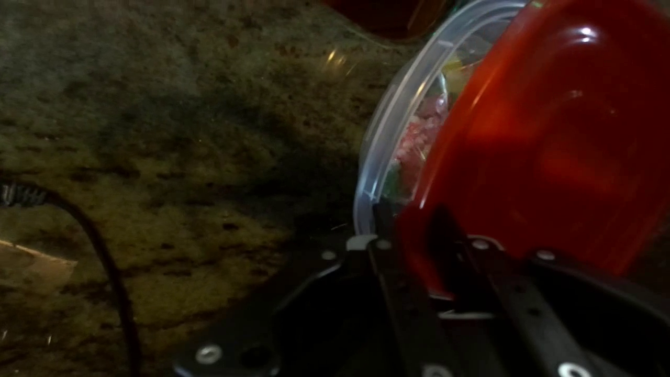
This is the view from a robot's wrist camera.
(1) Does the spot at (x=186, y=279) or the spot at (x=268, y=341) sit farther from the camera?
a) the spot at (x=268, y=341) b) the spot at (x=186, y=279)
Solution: b
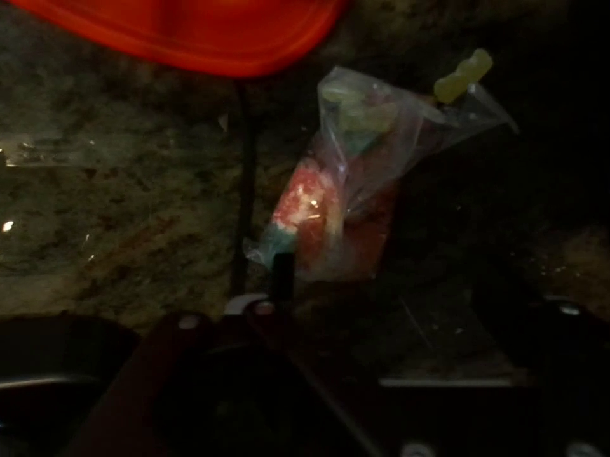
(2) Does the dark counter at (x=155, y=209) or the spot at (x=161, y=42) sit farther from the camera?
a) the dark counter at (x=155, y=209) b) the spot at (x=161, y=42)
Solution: a
